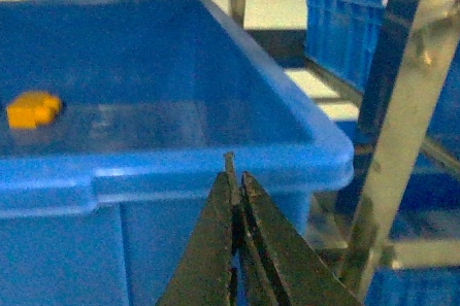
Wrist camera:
What's the orange-yellow block's width?
=> 7.6 cm
Looking at this photo, what's the depth of the orange-yellow block?
=> 57.7 cm
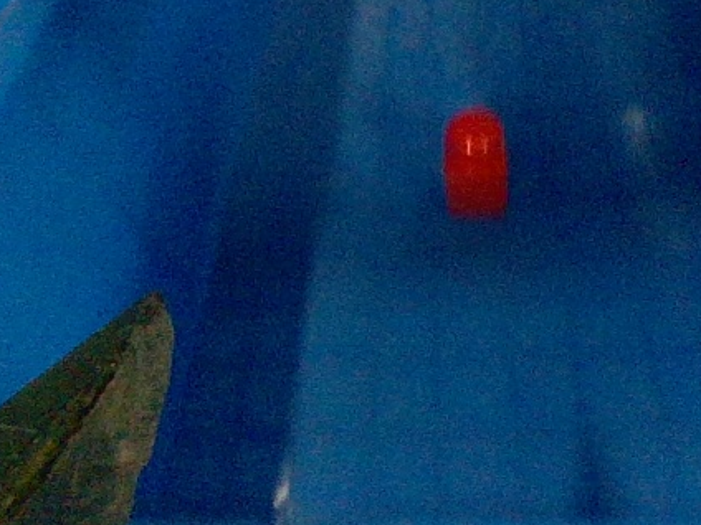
What's the small red block's width?
=> 3.1 cm
Looking at this photo, what's the depth of the small red block?
=> 31.3 cm
